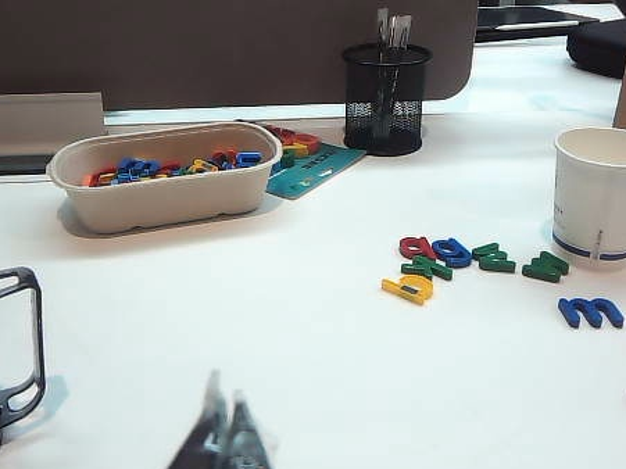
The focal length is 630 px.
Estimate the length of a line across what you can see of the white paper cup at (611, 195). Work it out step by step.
Physical span ≈ 10.0 cm
Edge pixels: (609, 268), (613, 128)
Apparent span = √((613 − 609)² + (268 − 128)²) = 140 px
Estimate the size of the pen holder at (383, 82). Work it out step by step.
Physical span ≈ 11.4 cm
Edge pixels: (386, 49), (386, 154)
Apparent span = 154 − 49 = 105 px
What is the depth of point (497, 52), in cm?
103.8
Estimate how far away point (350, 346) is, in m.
0.375
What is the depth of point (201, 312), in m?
0.406
